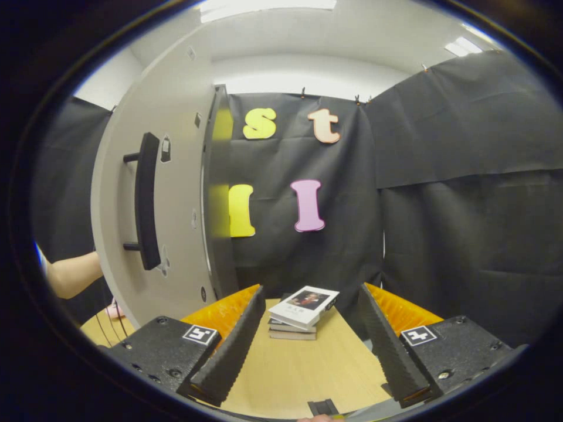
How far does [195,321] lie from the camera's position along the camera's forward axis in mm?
88

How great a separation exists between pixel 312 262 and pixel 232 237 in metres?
0.453

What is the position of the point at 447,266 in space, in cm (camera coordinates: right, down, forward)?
(67.5, 26.3, 51.7)

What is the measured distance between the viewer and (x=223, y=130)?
1.861ft

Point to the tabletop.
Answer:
(298, 375)

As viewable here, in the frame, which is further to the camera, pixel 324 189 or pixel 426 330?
pixel 324 189

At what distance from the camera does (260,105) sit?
985mm

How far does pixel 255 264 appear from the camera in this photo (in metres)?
0.966

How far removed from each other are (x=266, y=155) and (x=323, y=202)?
0.426 m

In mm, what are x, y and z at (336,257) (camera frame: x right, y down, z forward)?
(299, 288, 968)

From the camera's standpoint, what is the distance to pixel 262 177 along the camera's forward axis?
0.995 m

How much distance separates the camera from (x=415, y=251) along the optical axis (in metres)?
0.697

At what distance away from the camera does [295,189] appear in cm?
96.6

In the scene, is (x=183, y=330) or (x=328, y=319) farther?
(x=328, y=319)

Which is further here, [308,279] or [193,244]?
[308,279]

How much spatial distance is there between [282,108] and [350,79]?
60.9cm

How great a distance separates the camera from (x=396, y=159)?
0.762 m

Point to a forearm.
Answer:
(73, 275)

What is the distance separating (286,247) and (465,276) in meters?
0.876
